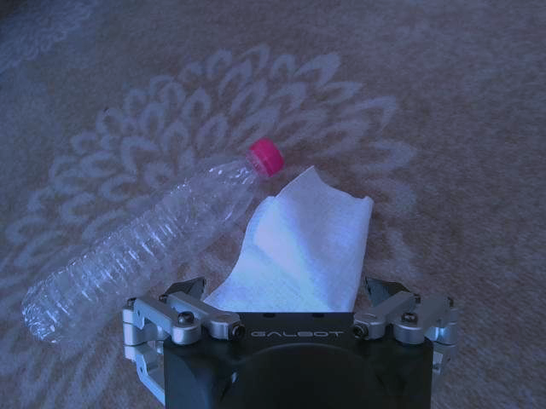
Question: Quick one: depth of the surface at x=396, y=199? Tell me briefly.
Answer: Somewhere near 26.5 centimetres.

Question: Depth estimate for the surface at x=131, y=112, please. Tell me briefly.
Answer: Maybe 43.5 centimetres.

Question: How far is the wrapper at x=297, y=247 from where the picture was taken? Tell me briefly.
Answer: 24.9 centimetres from the camera.

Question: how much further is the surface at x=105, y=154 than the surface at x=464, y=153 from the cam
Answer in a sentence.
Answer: My estimate is 14.2 centimetres.

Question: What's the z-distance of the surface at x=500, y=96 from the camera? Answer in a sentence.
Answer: That's 28.2 centimetres.

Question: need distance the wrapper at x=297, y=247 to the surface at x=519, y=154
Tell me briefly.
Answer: approx 18.5 centimetres

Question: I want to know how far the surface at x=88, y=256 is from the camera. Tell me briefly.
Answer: 25.0 centimetres.

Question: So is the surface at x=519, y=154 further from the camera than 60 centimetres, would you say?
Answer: No.

